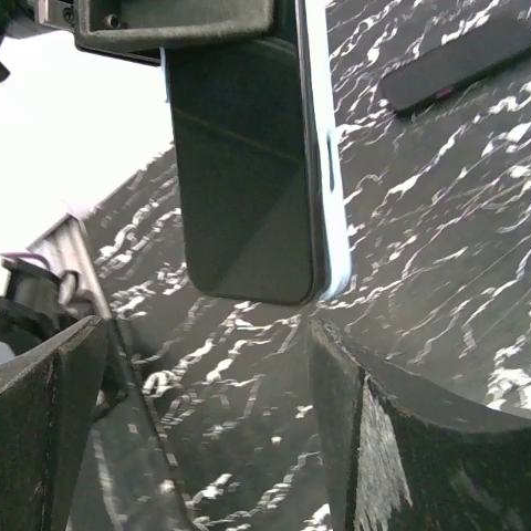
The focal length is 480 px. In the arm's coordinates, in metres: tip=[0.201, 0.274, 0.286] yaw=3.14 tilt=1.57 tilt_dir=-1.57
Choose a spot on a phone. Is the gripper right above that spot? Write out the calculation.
Phone: at (264, 227)
Where the gripper would land: (407, 510)
Error right in the picture ≈ 0.015 m (as if seen from straight overhead; perspective puts the point's pixel left of the landing spot)
Error up in the picture ≈ 0.052 m
Picture right, in the arm's axes = (cos(yaw), sin(yaw)) = (cos(3.14), sin(3.14)) = (-1.000, 0.002)
Picture up, in the arm's axes = (-sin(yaw), cos(yaw)) = (-0.002, -1.000)
Move = error right · picture right + error up · picture up = 0.015 · (-1.000, 0.002) + 0.052 · (-0.002, -1.000) = (-0.015, -0.052) m
Target = tip + move = (0.201, 0.274) + (-0.015, -0.052) = (0.186, 0.222) m
Distance to move = √((-0.015)² + (-0.052)²) = 0.054 m
Lined up (within 0.02 m)? 0.054 ≥ 0.02, so no
